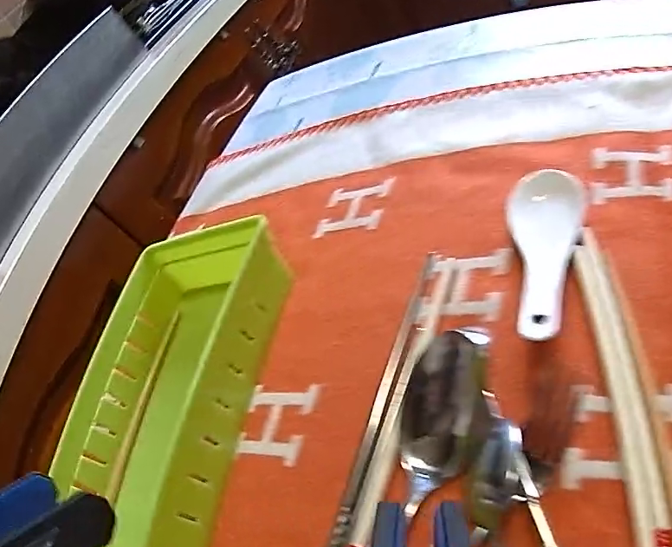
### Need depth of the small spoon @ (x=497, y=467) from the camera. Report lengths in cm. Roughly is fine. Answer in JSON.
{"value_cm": 18}

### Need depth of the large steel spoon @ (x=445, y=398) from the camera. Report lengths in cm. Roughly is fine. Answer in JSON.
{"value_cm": 21}

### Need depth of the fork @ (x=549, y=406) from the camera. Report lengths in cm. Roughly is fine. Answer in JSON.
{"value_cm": 20}

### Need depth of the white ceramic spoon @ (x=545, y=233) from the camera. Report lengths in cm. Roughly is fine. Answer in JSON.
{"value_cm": 24}

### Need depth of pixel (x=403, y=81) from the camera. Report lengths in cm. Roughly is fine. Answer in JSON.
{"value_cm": 43}

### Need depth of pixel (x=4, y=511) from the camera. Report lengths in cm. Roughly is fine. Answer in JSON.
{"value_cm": 17}

